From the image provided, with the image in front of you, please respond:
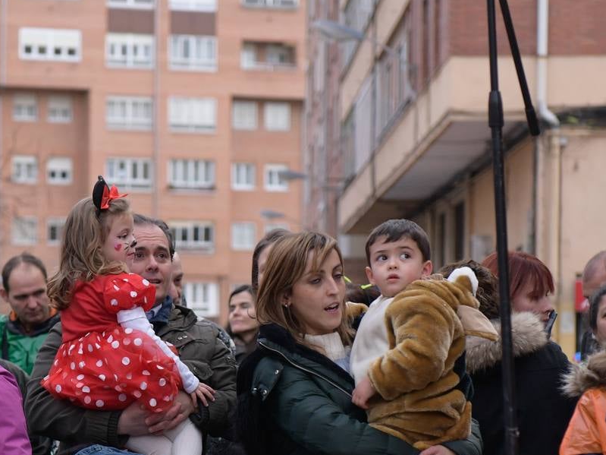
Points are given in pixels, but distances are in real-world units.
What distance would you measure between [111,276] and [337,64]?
39.0m

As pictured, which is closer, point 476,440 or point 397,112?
point 476,440

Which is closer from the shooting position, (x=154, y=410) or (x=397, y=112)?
(x=154, y=410)

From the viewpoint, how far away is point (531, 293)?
7.48m

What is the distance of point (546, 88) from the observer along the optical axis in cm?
2468

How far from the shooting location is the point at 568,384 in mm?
5799

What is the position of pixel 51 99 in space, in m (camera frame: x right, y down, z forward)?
(-12.67, -6.46, 78.24)

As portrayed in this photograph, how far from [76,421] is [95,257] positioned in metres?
0.70

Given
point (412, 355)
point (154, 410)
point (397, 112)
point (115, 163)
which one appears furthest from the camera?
point (115, 163)

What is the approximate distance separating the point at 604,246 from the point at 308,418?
1922 centimetres

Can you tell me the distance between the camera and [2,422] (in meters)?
6.24

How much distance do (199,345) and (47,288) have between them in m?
0.74

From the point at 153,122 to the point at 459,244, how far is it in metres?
48.6

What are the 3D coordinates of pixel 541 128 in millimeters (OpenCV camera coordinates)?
(3729, -1545, 24981)

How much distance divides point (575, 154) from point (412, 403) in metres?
19.5

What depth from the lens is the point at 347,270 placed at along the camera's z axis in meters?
43.7

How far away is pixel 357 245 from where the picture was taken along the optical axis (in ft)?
147

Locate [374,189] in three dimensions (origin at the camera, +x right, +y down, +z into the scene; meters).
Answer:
(1.52, -0.81, 33.78)

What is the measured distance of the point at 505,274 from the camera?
5044 millimetres

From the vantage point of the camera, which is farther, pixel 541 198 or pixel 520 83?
pixel 541 198

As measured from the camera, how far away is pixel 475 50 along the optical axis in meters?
24.5

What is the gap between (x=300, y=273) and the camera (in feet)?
19.7

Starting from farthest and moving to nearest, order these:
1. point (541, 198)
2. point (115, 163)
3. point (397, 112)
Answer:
point (115, 163) → point (397, 112) → point (541, 198)
